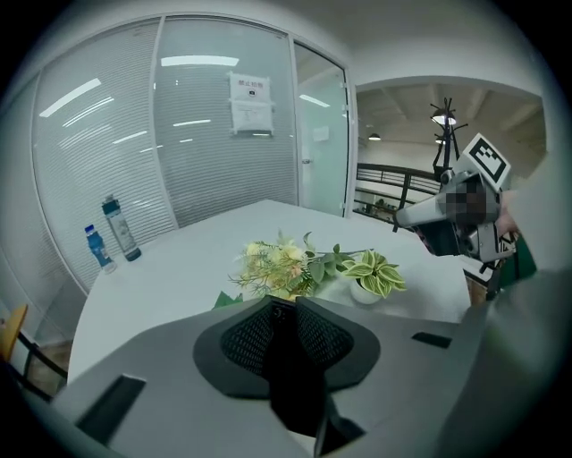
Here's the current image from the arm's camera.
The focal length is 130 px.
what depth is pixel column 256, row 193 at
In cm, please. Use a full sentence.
From the viewpoint of this photo, pixel column 256, row 193 is 107.8 cm away.
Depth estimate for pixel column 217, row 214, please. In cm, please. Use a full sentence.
Pixel column 217, row 214 appears at a camera distance of 95.1 cm.
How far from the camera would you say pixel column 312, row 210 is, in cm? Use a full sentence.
The z-distance from the camera to pixel column 312, row 210 is 65.6 cm.
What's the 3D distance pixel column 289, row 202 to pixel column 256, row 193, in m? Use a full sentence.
The segment joining pixel column 289, row 202 and pixel column 256, row 193 has a length of 0.366 m.
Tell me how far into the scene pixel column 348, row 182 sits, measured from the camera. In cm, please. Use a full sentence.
In this image, the depth of pixel column 348, row 182 is roughly 176.9 cm.
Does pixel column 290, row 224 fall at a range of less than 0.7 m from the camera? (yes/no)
Yes
